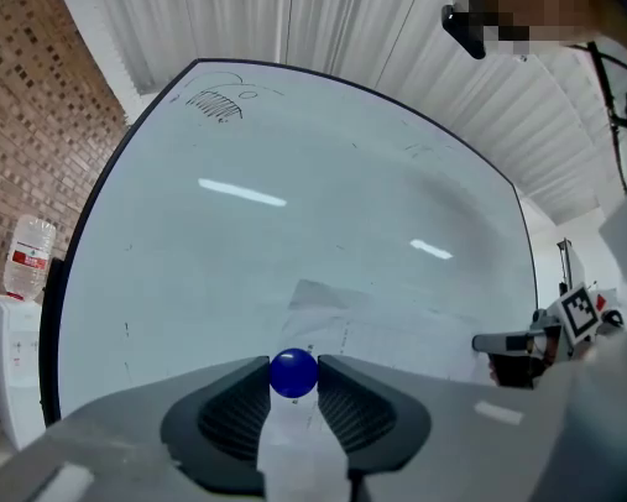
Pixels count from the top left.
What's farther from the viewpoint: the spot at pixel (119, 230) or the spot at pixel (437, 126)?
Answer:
spot at pixel (437, 126)
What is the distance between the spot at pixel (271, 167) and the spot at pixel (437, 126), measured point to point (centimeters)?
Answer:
53.7
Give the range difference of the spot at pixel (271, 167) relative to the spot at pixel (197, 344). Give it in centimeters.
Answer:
8.9
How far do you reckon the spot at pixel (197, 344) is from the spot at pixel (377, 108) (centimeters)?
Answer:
58.2
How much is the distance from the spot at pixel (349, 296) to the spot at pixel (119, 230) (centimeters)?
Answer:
32.8
